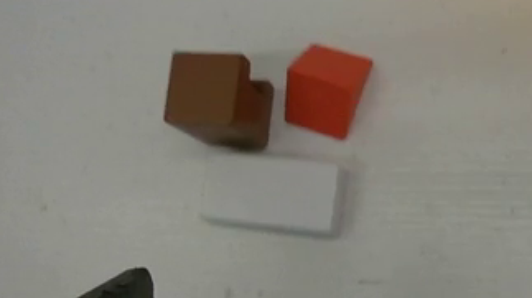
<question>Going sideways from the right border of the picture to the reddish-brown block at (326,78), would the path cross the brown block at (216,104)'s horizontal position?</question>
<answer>no</answer>
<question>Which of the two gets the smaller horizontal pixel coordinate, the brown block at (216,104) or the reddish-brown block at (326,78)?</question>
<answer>the brown block</answer>
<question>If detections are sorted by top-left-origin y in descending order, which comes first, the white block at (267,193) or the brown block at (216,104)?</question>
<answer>the white block</answer>
